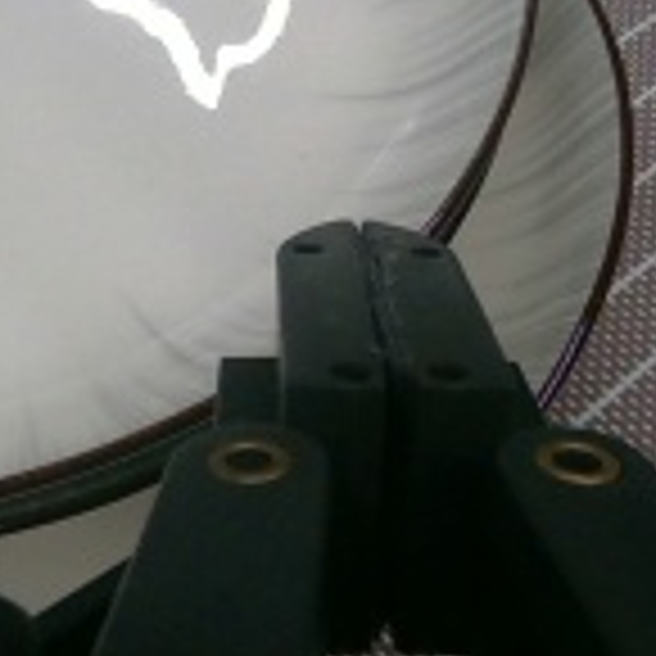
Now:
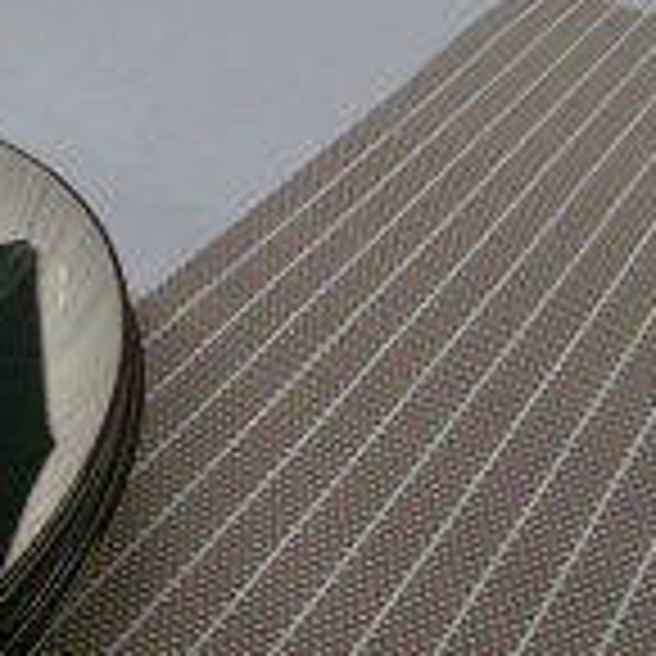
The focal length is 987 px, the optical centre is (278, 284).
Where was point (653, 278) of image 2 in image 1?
out of view
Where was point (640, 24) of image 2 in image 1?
out of view
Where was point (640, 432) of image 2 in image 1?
out of view
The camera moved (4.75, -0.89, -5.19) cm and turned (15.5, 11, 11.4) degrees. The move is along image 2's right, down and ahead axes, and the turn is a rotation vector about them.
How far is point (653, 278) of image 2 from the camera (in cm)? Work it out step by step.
Match in image 1: out of view, so can't triangulate
Estimated depth ~ 26.7 cm
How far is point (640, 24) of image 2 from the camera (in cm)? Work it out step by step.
Match in image 1: out of view, so can't triangulate
Estimated depth ~ 38.3 cm
